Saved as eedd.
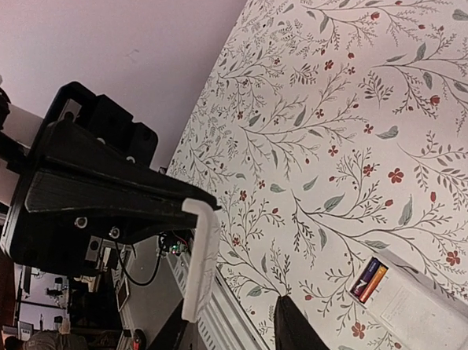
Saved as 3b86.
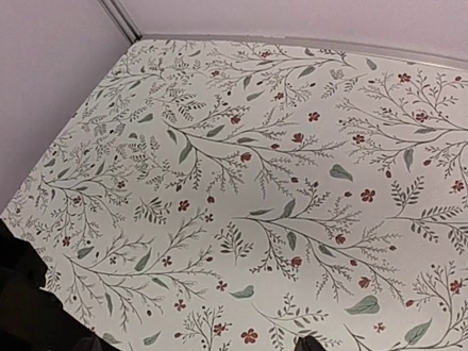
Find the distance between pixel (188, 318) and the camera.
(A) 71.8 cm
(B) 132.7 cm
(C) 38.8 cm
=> C
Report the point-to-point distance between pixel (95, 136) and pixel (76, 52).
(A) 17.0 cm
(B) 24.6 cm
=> B
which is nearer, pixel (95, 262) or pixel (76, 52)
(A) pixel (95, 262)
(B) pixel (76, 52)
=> A
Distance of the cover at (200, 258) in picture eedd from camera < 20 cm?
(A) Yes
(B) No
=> A
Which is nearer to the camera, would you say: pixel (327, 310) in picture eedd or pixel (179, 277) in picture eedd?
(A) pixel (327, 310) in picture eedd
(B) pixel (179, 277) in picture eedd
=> A
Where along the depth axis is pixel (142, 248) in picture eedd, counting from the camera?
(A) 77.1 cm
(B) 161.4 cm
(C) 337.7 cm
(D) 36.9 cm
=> A
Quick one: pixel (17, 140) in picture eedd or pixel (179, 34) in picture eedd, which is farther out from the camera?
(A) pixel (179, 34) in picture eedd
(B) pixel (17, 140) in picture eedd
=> A
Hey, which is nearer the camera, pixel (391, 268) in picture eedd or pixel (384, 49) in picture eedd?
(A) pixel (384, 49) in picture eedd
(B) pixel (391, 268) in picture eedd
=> B
